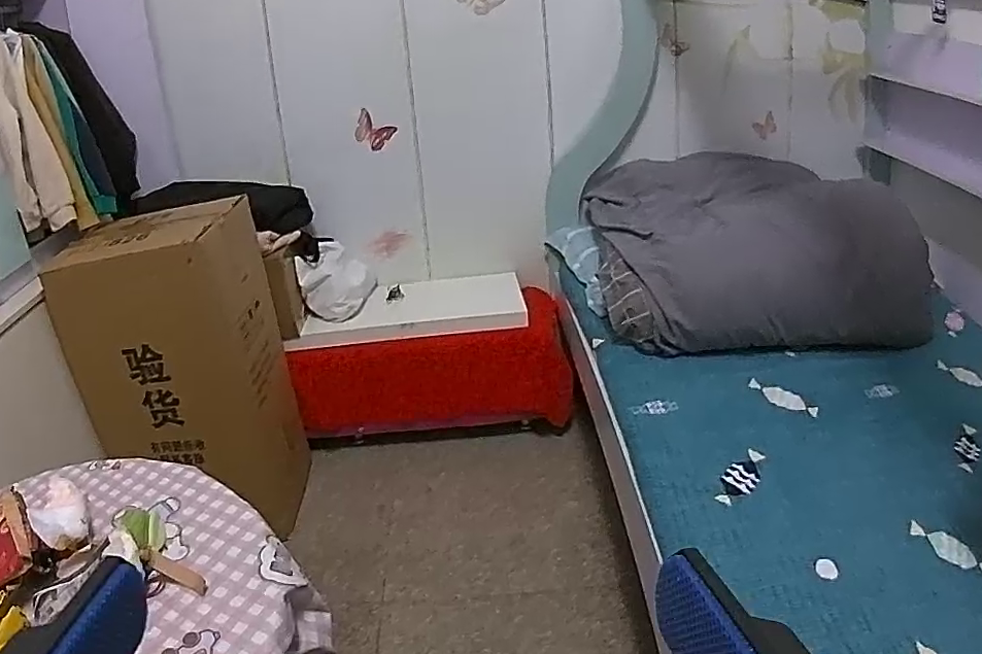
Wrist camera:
Query: Which direction, left or right, would a camera pan that heads away from the bag at [337, 285]?
Result: right
Query: To drag the bag at [337, 285] toward the middle of the image, which side of it do you hold, left or right?
Result: right
